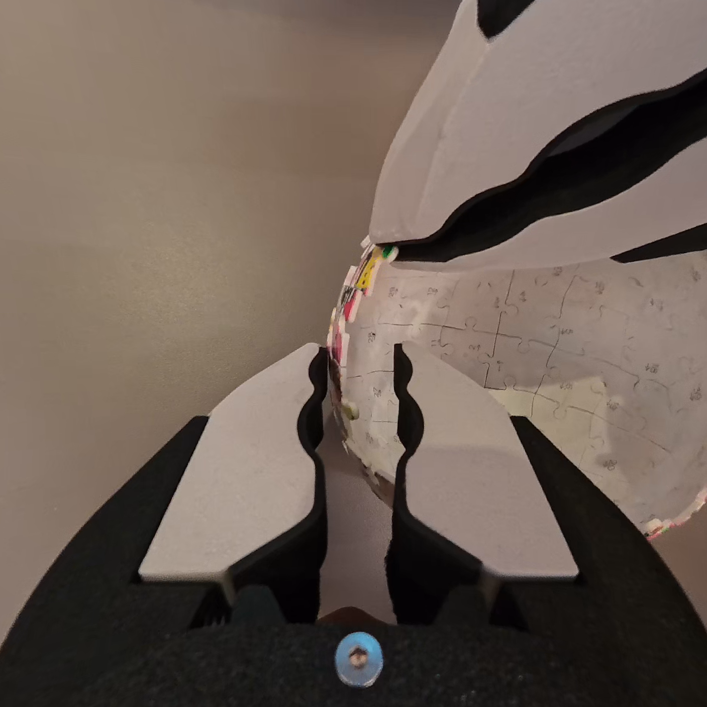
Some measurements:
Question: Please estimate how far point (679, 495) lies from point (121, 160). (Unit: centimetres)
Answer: The distance of point (679, 495) from point (121, 160) is about 25.7 cm.

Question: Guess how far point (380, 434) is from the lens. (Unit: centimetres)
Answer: Point (380, 434) is at a depth of 13.4 cm.

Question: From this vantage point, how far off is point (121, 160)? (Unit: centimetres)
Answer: Relative to the camera, point (121, 160) sits at a depth of 20.5 cm.

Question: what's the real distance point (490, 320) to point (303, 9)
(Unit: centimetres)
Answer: The distance of point (490, 320) from point (303, 9) is about 19.3 cm.

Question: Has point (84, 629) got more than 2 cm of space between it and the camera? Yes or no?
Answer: yes

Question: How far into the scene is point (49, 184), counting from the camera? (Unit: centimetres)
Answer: From where the picture was taken, point (49, 184) is about 19.9 cm away.

